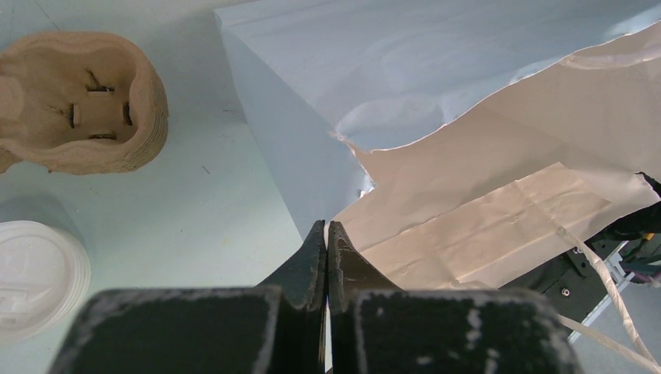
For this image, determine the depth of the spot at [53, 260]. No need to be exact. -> 27 cm
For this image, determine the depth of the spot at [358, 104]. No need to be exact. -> 12 cm
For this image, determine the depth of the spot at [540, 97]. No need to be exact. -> 23 cm
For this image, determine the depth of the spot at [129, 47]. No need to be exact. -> 26 cm
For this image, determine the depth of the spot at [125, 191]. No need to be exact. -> 32 cm
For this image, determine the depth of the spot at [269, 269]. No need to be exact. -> 34 cm
